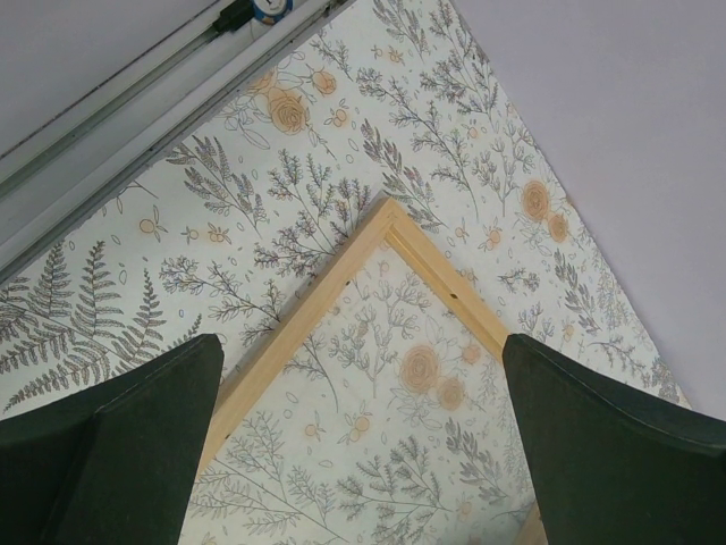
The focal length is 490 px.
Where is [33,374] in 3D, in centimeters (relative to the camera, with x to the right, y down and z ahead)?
(-18.1, 5.6, 26.8)

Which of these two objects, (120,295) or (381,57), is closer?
(120,295)

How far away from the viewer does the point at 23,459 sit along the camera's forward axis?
0.211 feet

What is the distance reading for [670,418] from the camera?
7.9 centimetres

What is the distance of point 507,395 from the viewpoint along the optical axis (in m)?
0.45

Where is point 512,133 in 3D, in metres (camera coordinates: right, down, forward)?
(0.139, -0.129, 0.452)

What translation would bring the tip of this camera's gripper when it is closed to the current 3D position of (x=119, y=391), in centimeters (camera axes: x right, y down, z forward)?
(-4.9, 0.3, -5.3)

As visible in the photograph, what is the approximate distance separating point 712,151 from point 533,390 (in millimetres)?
348

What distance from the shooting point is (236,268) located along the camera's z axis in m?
0.32

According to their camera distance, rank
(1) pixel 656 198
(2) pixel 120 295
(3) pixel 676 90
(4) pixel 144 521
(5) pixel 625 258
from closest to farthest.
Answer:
(4) pixel 144 521 → (2) pixel 120 295 → (3) pixel 676 90 → (1) pixel 656 198 → (5) pixel 625 258

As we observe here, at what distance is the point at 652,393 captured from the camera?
1.862 feet

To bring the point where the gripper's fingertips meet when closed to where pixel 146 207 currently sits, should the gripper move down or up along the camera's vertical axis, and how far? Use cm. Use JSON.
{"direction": "up", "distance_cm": 6.0}

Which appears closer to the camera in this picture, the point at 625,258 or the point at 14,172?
the point at 14,172

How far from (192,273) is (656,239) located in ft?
1.37

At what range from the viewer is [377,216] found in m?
0.37

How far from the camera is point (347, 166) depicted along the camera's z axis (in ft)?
1.20

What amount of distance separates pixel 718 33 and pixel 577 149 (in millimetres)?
149

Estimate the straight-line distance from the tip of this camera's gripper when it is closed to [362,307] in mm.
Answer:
222

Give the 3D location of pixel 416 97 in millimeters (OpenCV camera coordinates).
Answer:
(44, -143, 398)

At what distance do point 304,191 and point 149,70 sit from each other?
0.13 m

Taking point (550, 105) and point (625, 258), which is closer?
point (550, 105)

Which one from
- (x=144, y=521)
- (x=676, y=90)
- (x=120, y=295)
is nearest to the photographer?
(x=144, y=521)

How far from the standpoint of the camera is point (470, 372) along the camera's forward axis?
42.4 cm

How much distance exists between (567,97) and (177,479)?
16.45 inches

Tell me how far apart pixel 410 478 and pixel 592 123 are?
335mm

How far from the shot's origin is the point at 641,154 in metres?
0.41

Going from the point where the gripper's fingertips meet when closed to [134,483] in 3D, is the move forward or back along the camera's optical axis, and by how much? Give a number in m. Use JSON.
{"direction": "back", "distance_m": 0.055}
